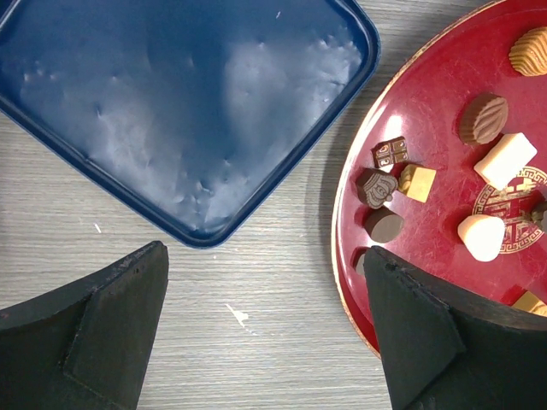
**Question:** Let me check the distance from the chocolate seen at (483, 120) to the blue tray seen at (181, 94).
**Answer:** Approx. 7.8 inches

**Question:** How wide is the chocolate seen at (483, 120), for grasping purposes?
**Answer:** Approx. 1.0 inches

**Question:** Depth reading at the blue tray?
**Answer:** Approx. 9.2 inches

